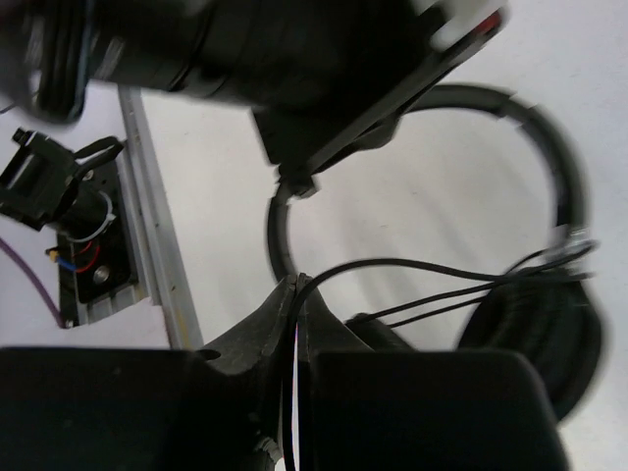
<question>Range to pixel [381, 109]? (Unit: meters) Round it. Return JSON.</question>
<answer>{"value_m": 0.13}</answer>
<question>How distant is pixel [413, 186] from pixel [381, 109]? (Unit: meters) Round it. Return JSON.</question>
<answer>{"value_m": 0.26}</answer>
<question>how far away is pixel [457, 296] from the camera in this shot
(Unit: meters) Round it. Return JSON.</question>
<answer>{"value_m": 0.32}</answer>
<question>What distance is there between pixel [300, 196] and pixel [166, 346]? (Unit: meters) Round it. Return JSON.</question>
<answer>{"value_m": 0.28}</answer>
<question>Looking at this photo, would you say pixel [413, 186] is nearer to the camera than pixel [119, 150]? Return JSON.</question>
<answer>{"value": true}</answer>
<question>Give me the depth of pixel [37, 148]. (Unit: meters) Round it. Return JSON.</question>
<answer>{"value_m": 0.34}</answer>
